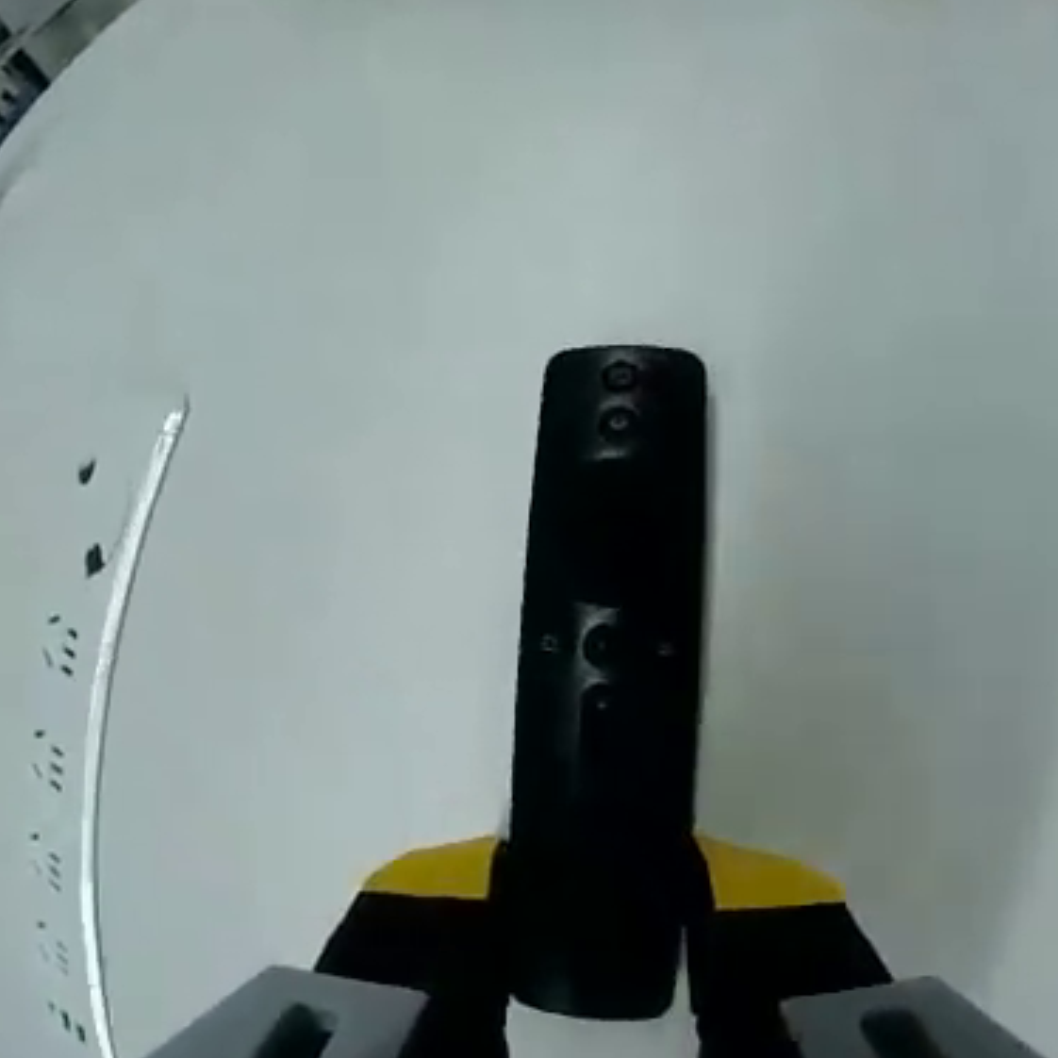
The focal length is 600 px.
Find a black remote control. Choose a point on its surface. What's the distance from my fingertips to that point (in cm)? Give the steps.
Where the fingertips would meet: at (591, 772), depth ≈ 12.4 cm
Black remote control: at (595, 852), depth ≈ 10.2 cm
Forward = object depth - fingertip depth = 10.2 - 12.4 = -2.2 cm
Right of the fingertips ≈ 0.1 cm
Down from the fingertips ≈ 0.8 cm
Total distance = √(forward² + right² + down²) = √((-2.2)² + 0.1² + 0.8²) = 2.3 cm
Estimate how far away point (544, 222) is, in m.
0.163
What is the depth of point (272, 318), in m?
0.162
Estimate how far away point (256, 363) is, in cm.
15.9
